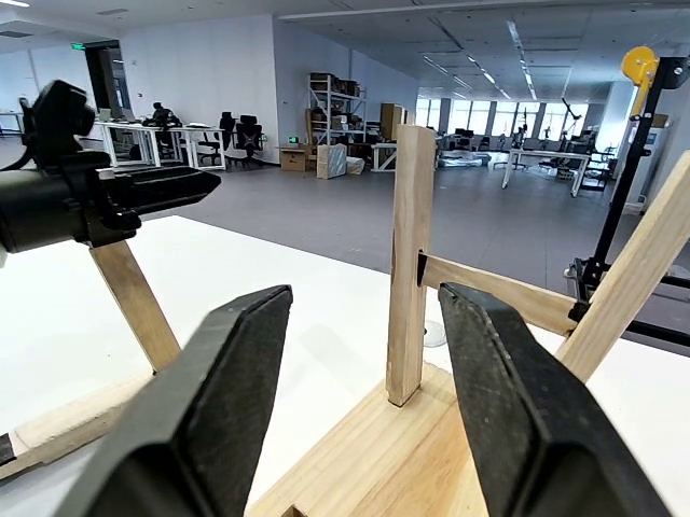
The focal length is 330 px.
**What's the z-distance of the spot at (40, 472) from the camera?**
I'd estimate 23.4 cm.

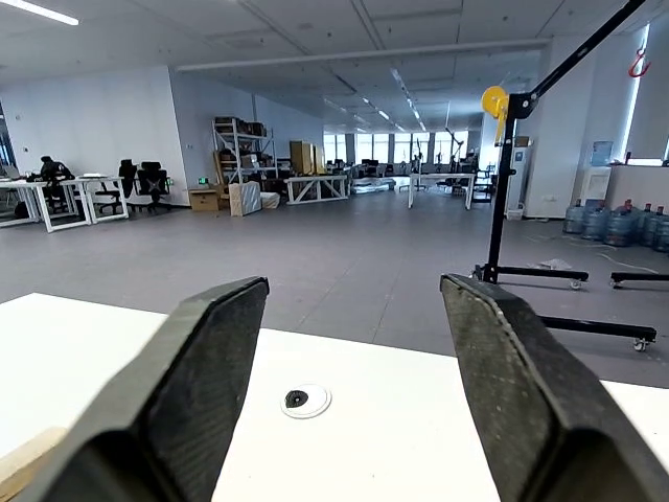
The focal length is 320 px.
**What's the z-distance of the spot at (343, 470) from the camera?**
I'd estimate 29.8 cm.

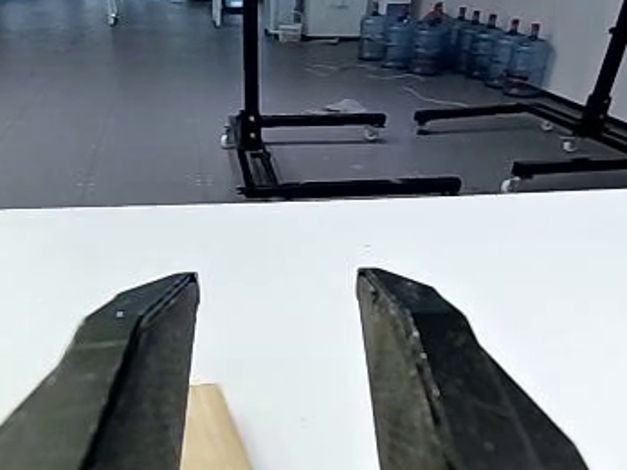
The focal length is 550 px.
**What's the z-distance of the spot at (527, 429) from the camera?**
I'd estimate 6.3 cm.

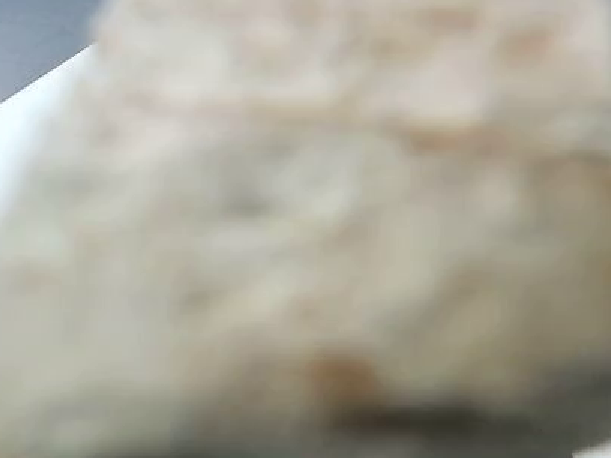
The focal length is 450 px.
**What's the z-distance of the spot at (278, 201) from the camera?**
I'd estimate 4.8 cm.

